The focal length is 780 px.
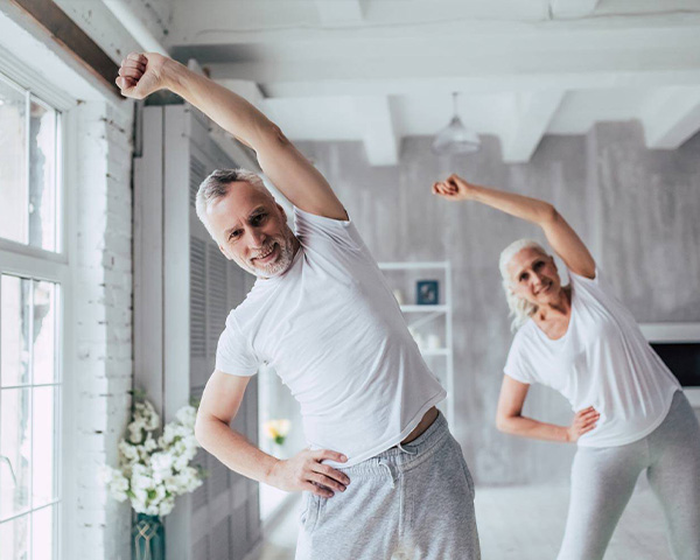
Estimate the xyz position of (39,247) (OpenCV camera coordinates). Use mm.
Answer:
(-1073, -111, 2695)

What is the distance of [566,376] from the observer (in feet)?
8.50

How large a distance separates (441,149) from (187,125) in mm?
2340

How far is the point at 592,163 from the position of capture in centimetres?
657

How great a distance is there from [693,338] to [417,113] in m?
2.79

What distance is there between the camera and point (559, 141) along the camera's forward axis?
6723 mm

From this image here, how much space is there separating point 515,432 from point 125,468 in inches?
57.5

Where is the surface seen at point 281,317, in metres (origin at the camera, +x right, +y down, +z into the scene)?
(-0.14, 0.08, 1.58)

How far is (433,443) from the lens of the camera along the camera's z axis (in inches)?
61.8

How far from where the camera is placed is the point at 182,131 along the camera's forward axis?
3.24 m

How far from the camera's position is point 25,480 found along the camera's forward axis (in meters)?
2.55

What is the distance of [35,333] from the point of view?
266 centimetres

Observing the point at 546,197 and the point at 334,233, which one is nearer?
the point at 334,233

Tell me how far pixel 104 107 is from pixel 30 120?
1.17 feet

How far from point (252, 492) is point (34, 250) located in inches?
87.4

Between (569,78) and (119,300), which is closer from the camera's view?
(119,300)

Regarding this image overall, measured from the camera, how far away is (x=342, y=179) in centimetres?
682

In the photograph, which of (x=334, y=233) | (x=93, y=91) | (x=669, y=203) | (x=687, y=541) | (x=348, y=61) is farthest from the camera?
(x=669, y=203)

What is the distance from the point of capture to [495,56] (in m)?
3.87

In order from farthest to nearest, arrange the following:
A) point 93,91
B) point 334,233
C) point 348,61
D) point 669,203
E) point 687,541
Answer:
point 669,203, point 348,61, point 93,91, point 687,541, point 334,233

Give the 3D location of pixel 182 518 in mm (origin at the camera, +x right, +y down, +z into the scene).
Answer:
(-657, 937, 3066)

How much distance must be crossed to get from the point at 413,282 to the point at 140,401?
150 inches
